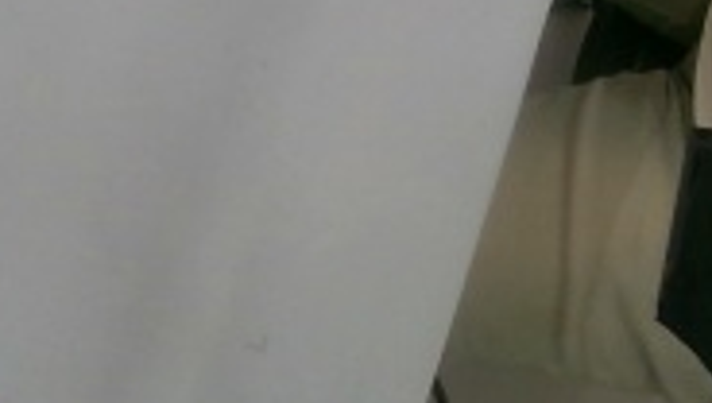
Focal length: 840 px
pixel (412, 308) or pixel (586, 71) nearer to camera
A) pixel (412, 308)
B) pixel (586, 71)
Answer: A
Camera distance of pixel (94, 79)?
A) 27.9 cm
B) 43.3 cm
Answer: A
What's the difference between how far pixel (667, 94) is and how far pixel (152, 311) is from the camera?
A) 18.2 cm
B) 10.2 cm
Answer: A
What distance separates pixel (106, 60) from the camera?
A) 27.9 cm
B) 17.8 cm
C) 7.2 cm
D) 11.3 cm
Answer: A
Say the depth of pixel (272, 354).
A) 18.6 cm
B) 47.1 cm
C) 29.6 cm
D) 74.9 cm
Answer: C
